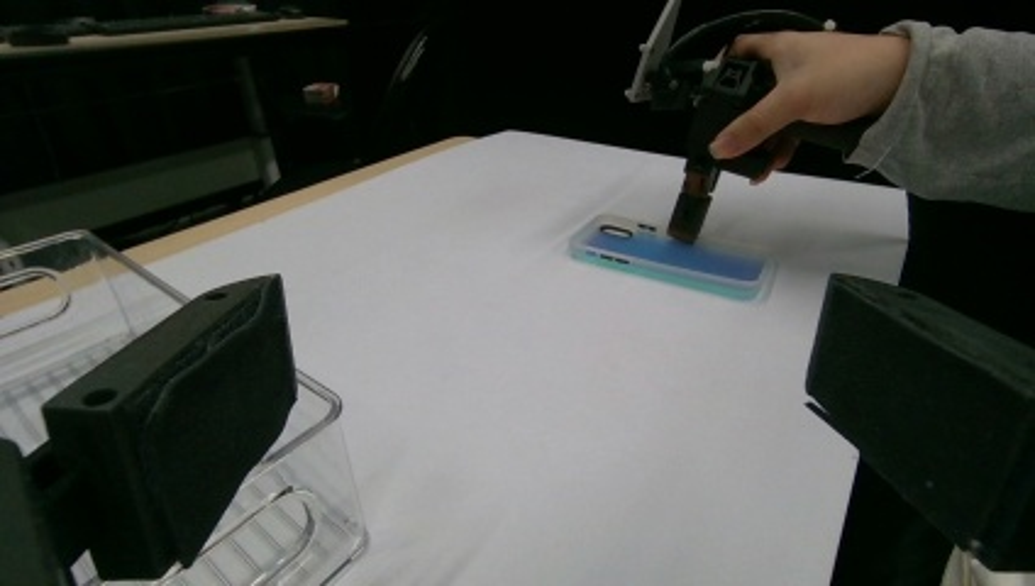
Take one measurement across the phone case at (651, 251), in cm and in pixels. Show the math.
Actual span ~ 15.3 cm
Edges: (577, 233), (769, 281)
Span in pixels = sqrt((769 - 577)**2 + (281 - 233)**2) = 198 px
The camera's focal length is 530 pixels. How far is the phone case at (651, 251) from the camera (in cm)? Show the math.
Distance from the camera = focal length * actual span / span in pixels = 530 * 15.3 / 198 = 41.0 cm
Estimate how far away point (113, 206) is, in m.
1.52
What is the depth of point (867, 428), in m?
0.08
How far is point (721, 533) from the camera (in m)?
0.21
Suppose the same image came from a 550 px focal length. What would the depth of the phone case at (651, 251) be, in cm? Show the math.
Distance from the camera = focal length * actual span / span in pixels = 550 * 15.3 / 198 = 42.5 cm
